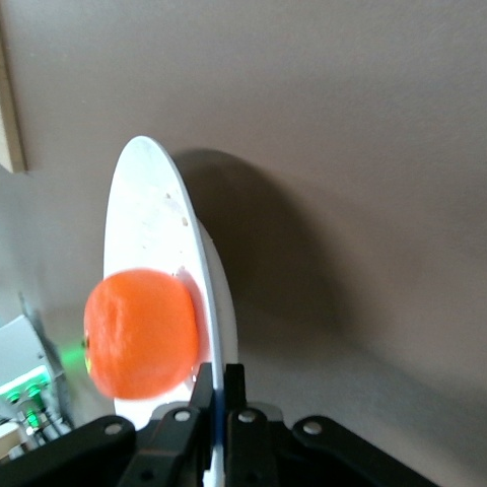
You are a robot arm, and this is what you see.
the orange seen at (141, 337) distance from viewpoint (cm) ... 18.7
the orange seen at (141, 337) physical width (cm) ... 5.6
